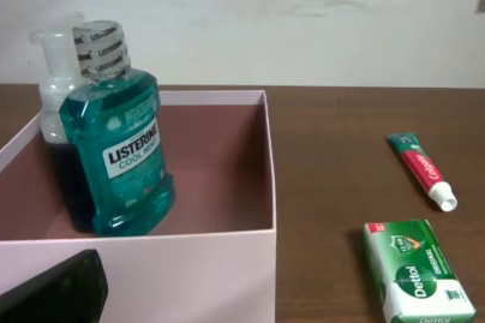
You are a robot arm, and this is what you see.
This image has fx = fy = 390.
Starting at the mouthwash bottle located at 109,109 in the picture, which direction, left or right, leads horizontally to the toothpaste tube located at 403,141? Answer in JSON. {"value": "right"}
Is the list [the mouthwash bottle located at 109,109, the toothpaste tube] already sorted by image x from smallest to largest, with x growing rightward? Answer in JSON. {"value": "yes"}
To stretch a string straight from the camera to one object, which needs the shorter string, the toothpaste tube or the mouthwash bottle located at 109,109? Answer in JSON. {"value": "the mouthwash bottle"}
